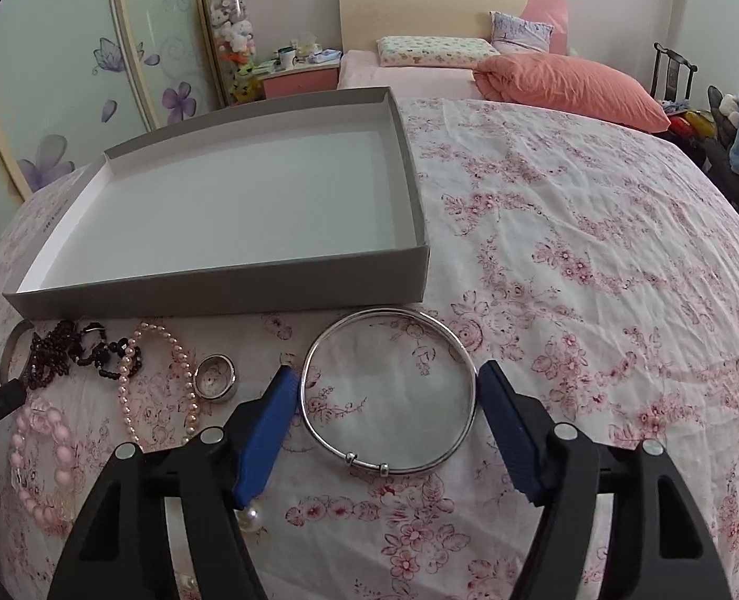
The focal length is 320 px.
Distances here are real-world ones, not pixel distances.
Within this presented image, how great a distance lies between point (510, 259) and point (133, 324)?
212 millimetres

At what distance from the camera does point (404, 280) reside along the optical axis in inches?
5.15

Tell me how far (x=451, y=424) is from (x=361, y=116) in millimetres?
254

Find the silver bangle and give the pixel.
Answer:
(389,392)

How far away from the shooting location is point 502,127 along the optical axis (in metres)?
0.252

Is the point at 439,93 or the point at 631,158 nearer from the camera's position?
the point at 631,158

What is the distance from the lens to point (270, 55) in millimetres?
1596

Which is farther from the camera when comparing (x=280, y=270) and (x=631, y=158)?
(x=631, y=158)

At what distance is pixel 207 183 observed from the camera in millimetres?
222

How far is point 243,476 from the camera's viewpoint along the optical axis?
6.4cm

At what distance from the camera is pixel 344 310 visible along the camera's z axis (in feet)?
0.481

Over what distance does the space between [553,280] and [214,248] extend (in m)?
0.192

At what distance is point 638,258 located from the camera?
0.153 meters

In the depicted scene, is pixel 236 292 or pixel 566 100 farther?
pixel 566 100

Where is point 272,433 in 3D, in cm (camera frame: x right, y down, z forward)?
(-2.9, 3.9, 8.6)

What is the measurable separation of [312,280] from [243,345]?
47 mm

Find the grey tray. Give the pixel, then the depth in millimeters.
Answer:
[221,287], 128 millimeters

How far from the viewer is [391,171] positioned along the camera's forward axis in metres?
0.204

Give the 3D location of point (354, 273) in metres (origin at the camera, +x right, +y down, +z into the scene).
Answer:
(-0.006, -0.010, 0.125)
